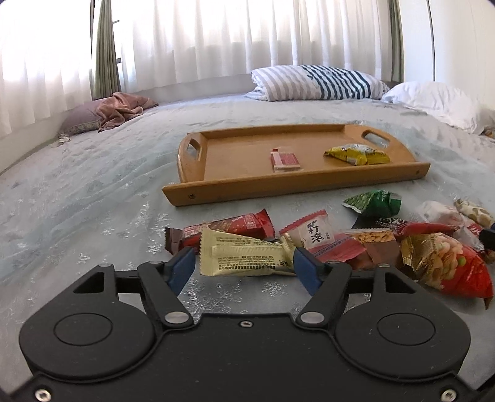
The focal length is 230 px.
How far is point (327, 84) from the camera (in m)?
1.176
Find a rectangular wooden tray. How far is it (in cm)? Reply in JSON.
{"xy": [296, 185], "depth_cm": 26.0}
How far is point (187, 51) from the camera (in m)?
1.404
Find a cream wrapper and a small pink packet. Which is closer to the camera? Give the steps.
Cream wrapper: pixel (245, 254), depth ~ 15.3 cm
Small pink packet: pixel (285, 160), depth ~ 31.7 cm
Depths: 15.3 < 31.7
Closer: cream wrapper
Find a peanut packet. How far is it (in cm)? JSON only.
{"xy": [370, 238], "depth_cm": 15.8}
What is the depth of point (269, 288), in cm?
14.7
